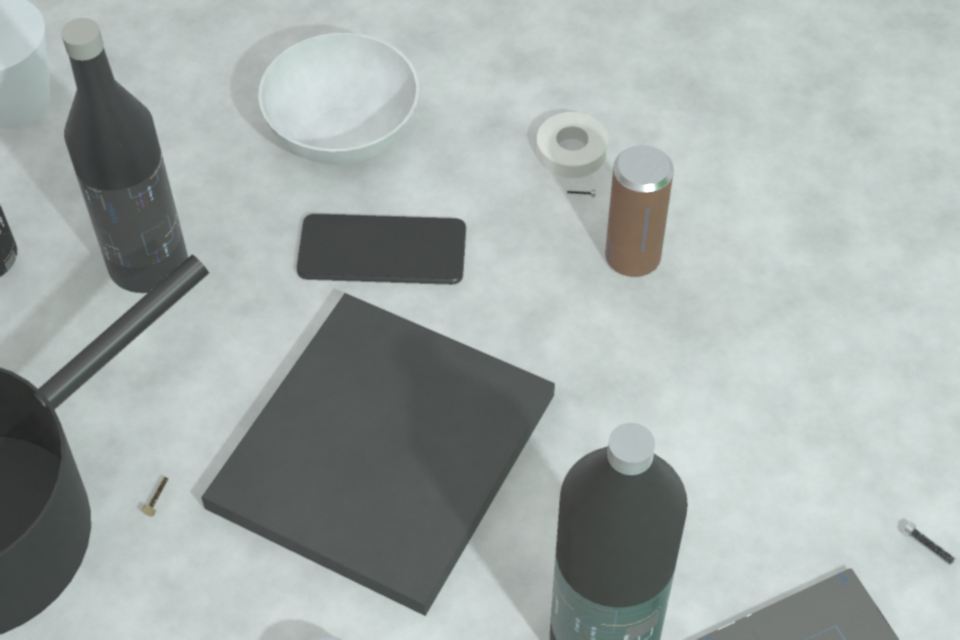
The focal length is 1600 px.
The image puts the bottle located at <617, 541> at a depth of 3.5 ft.
In this photo, of point <30, 95> and the box located at <381, 451>, the one closer to the camera is the box located at <381, 451>.
The 3D distance between point <74, 339> and the box located at <381, 451> comes to 1.0 ft.
The 3D distance between the phone located at <382, 249> and point <62, 91> comes to 1.3 ft.
The depth of the phone located at <382, 249> is 4.9 ft.
